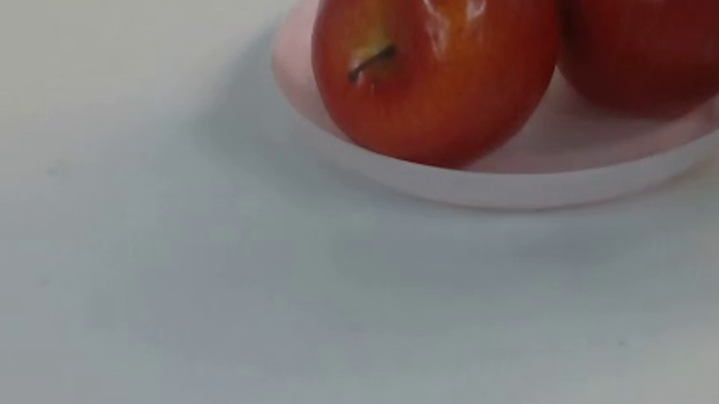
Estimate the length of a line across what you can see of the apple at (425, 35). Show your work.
Real size ≈ 7.7 cm
Edge pixels: (318, 9), (554, 68)
Size in the image = √((554 - 318)² + (68 - 9)²) = 243 px
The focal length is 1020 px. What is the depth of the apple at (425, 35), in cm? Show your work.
Distance from the camera = focal length × real size / size in the image = 1020 × 7.7 / 243 = 32.3 cm
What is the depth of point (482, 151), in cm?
33.2
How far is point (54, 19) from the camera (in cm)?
48.1
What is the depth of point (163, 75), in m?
0.435
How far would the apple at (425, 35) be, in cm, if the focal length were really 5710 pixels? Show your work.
Distance from the camera = focal length × real size / size in the image = 5710 × 7.7 / 243 = 180.9 cm
